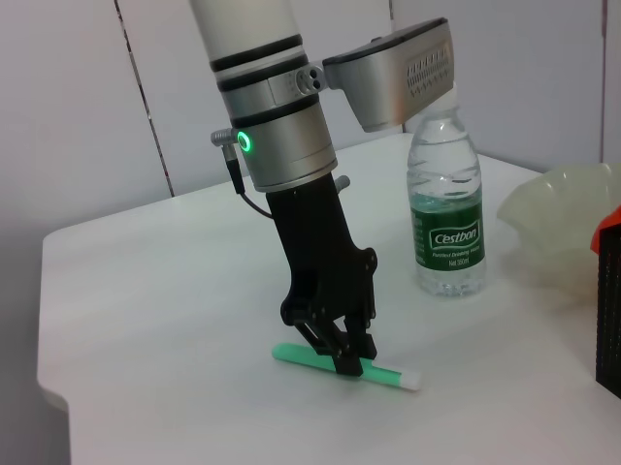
Give the depth of pixel column 80, row 130 relative to the camera. Give it in centimetres.
Answer: 82.5 centimetres
What distance separates pixel column 71, row 167 from the camera (centimetres)?
Answer: 83.6 centimetres
which is deeper pixel column 360, row 85 or the knife at column 300, row 356
Answer: the knife at column 300, row 356
I want to know how far pixel column 258, row 47 is from the camera. Give it in centimetres.
Answer: 32.9 centimetres
Give me the depth of pixel column 575, row 189. Give it in centimetres.
Answer: 57.0 centimetres
Which is at less depth: pixel column 372, row 159 or pixel column 595, row 134?
Answer: pixel column 595, row 134
I'd like to know the distance between the knife at column 300, row 356 and pixel column 595, row 134. Give it in centimetres.
Answer: 42.3 centimetres
